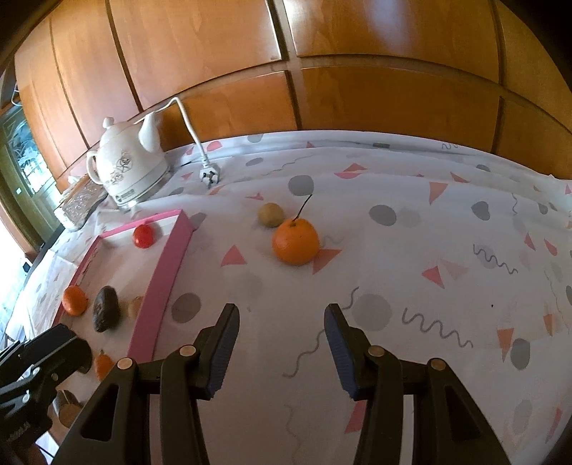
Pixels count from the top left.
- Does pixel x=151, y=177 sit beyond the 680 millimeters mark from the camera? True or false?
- False
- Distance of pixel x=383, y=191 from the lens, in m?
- 0.221 meters
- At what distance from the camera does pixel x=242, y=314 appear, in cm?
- 16.6 centimeters
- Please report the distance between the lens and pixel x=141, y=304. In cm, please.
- 15.8 centimeters
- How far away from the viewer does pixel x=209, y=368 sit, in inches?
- 2.6 inches
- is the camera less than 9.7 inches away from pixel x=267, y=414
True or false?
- True
